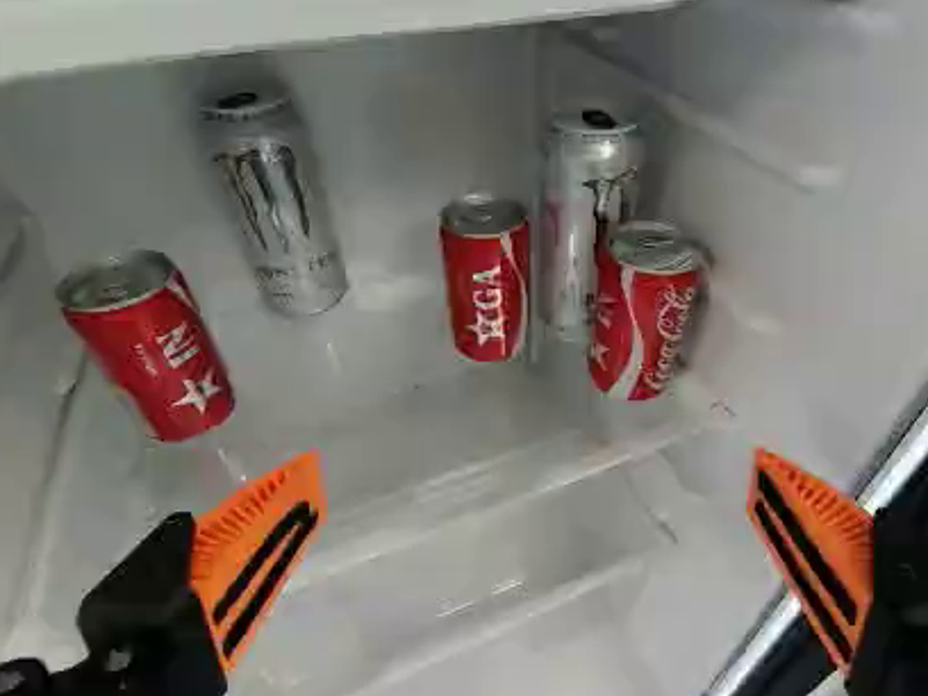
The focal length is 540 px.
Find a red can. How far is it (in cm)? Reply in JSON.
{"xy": [153, 355], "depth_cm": 28.5}
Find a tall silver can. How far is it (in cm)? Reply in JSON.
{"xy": [278, 210], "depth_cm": 35.5}
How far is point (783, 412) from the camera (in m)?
0.31
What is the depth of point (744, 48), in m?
0.26
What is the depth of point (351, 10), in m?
0.14
